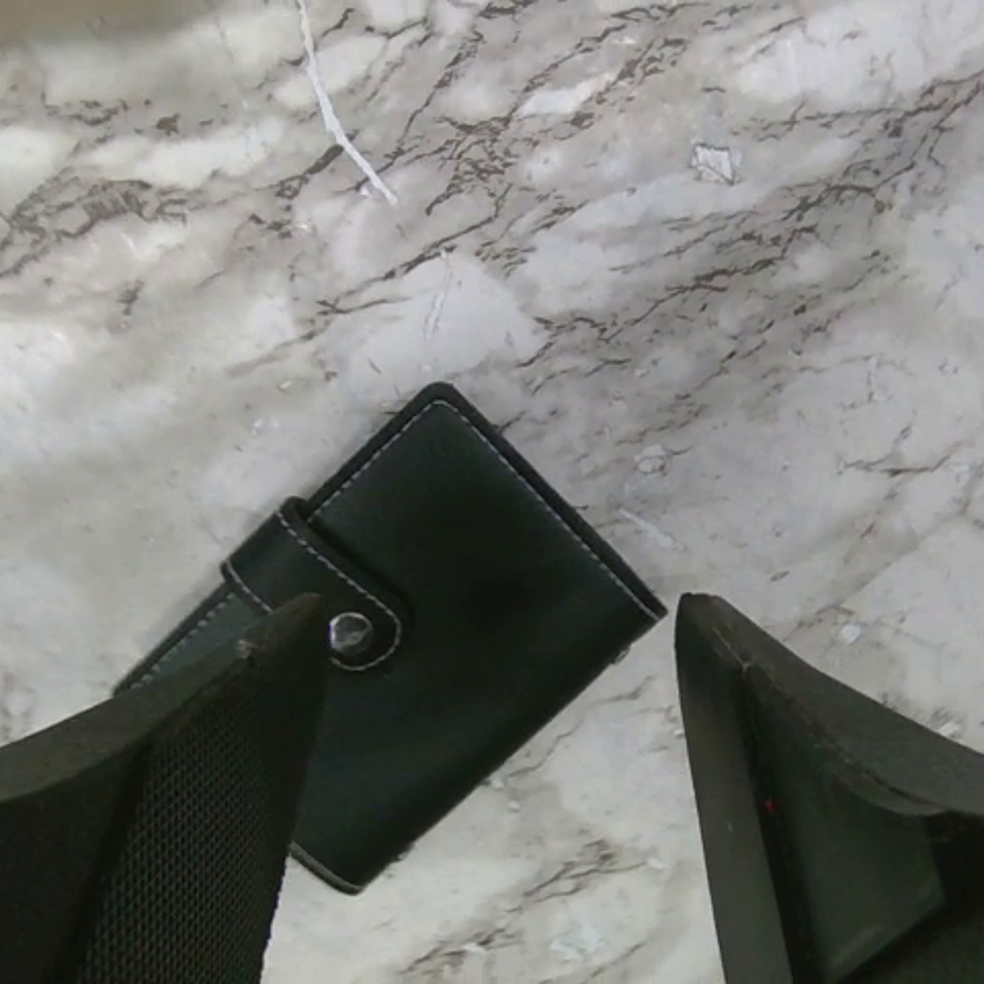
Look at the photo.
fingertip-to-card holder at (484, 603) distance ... 4.9 centimeters
